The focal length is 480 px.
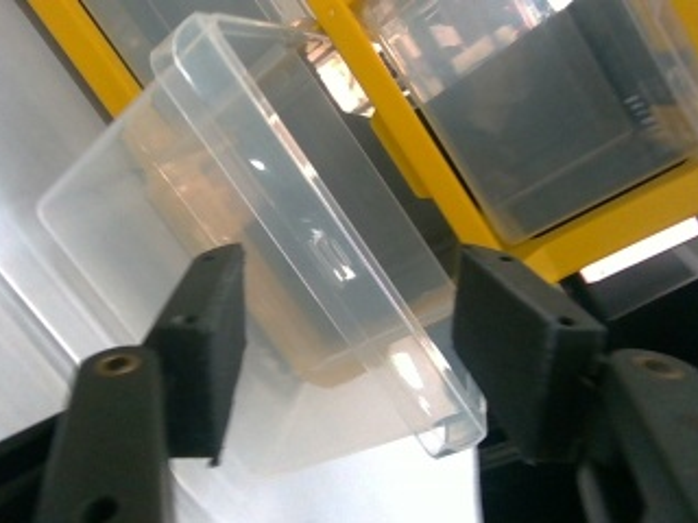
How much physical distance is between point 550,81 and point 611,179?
0.143ft

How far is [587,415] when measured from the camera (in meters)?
0.08

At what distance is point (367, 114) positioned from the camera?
0.19 metres

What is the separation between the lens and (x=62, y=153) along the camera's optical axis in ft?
0.60

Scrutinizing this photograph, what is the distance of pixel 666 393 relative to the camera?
0.06 m

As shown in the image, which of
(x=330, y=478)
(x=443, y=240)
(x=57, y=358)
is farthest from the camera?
(x=330, y=478)

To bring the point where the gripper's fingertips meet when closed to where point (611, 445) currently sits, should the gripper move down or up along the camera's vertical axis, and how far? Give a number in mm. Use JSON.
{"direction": "down", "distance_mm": 19}

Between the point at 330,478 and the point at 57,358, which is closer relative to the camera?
the point at 57,358

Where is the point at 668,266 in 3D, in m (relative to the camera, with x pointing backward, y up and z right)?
(-1.198, -0.013, 0.759)

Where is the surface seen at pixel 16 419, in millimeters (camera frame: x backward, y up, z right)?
(-124, -44, -93)

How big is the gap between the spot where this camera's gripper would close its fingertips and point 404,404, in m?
0.03

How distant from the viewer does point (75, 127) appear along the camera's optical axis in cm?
19.6

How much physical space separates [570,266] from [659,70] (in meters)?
0.07

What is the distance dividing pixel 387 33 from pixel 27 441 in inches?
6.96

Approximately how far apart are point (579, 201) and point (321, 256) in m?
0.13

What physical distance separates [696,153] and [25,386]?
23.0cm

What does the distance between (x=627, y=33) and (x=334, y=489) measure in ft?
0.74

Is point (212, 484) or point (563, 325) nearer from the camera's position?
point (563, 325)

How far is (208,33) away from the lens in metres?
0.10

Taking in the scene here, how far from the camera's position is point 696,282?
1128mm

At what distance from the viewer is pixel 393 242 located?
7.30 inches

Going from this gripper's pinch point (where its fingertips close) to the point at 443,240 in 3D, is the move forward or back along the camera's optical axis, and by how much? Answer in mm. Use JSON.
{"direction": "forward", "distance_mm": 94}

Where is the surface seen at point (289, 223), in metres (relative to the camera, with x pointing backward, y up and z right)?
(-0.108, 0.009, -0.014)

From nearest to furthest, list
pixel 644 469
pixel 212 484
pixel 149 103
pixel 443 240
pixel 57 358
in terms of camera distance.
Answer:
pixel 644 469 → pixel 149 103 → pixel 57 358 → pixel 212 484 → pixel 443 240

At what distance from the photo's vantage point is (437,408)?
0.368 ft

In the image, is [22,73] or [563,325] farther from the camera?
[22,73]

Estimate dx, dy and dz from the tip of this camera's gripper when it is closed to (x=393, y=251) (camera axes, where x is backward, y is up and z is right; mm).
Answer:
(-74, 10, 18)
